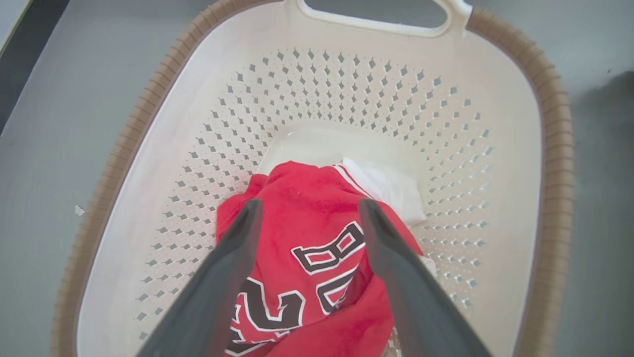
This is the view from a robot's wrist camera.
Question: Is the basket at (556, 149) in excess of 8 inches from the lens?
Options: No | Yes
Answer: No

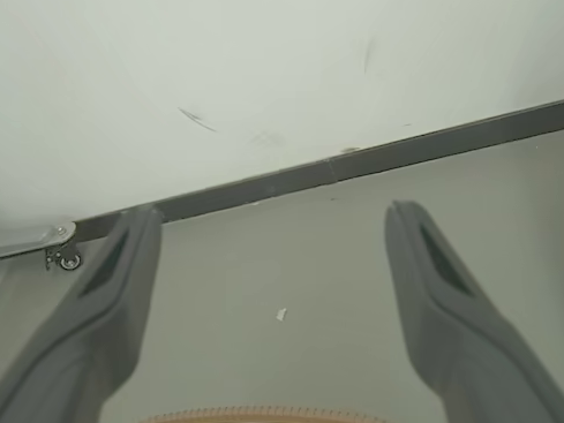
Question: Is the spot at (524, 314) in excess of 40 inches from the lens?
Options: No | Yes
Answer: No

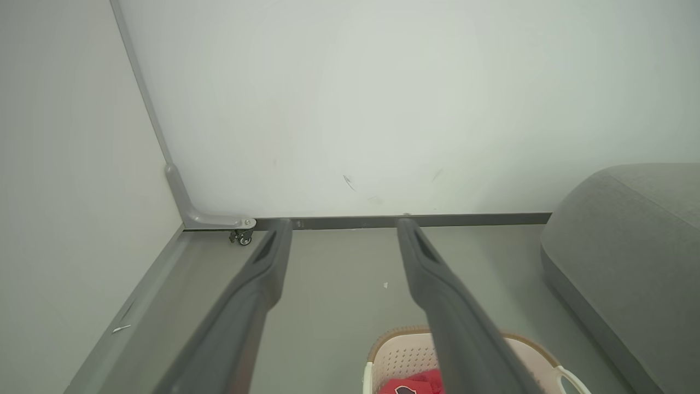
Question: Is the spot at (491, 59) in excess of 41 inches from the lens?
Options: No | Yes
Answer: No

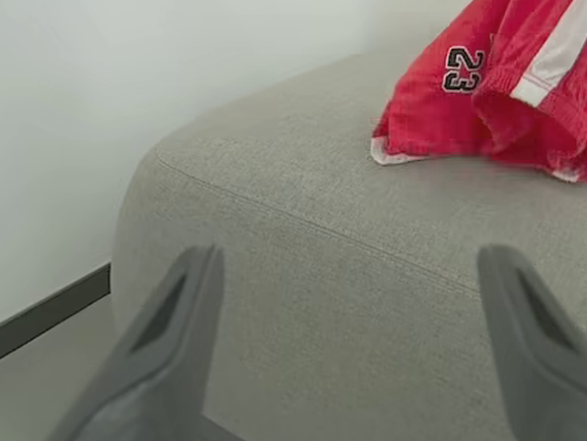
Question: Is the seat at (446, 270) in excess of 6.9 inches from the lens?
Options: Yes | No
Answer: Yes

